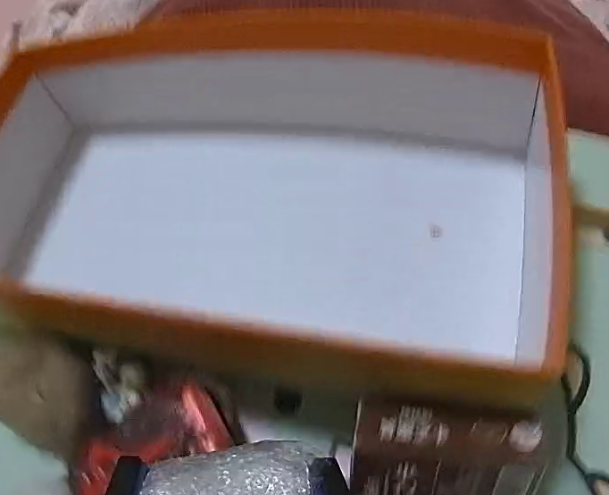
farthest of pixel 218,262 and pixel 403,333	pixel 218,262
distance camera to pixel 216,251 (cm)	22.3
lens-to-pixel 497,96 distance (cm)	19.5
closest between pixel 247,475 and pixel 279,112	pixel 247,475
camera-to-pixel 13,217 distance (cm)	23.7
